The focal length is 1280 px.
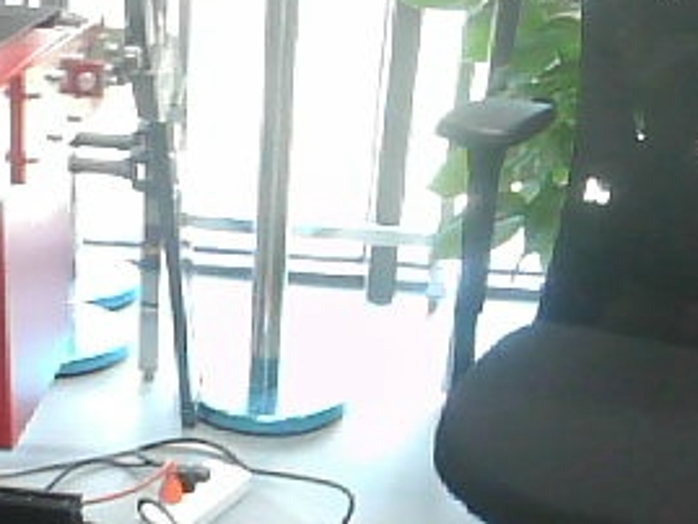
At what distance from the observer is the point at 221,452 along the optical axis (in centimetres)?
203.6

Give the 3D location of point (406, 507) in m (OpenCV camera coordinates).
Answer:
(0.087, 0.371, 1.916)

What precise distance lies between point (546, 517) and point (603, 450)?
10.6 cm

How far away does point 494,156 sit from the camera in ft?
4.211

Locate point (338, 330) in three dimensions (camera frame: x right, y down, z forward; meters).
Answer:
(-0.020, 0.138, 2.574)

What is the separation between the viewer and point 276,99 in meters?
2.010

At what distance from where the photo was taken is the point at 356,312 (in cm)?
267.9

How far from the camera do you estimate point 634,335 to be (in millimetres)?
1490

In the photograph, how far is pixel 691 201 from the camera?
4.720ft

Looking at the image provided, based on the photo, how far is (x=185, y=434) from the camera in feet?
6.839

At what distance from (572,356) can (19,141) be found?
2.111ft

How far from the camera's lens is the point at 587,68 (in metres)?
1.470

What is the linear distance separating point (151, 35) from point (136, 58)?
0.064 m

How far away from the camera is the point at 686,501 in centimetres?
108.5

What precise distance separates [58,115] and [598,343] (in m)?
0.640

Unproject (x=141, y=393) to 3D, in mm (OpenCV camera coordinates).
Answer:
(-367, 231, 2228)

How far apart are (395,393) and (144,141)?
876 millimetres
